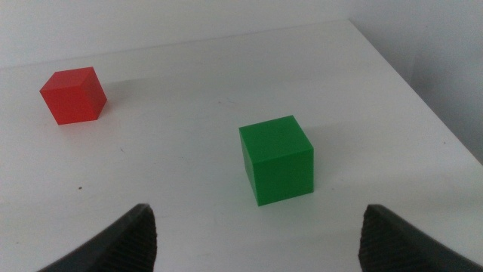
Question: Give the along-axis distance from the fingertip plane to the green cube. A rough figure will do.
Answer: Approximately 0.14 meters.

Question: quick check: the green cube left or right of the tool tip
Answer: Right.

